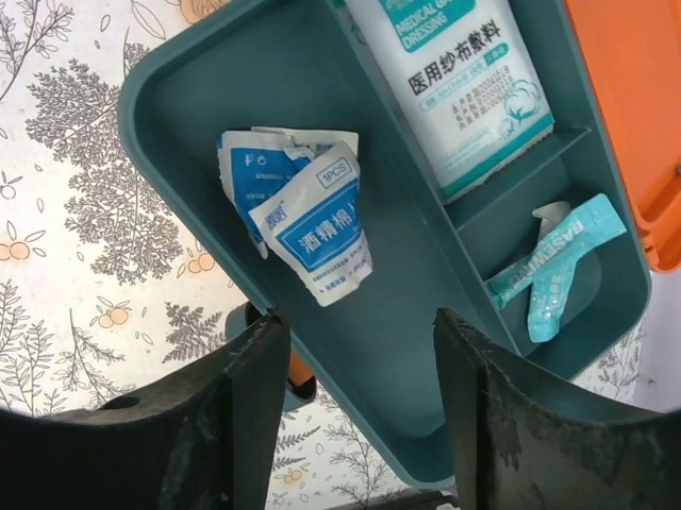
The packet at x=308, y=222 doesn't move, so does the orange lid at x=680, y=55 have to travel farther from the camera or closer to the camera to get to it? closer
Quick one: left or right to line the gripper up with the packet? left
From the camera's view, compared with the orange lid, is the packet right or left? left
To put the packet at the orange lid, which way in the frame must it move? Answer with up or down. up
